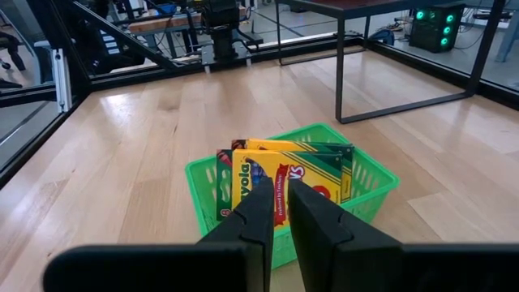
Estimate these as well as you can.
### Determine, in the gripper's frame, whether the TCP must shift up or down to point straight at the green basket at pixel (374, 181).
Down

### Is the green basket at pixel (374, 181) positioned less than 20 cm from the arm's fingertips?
Yes

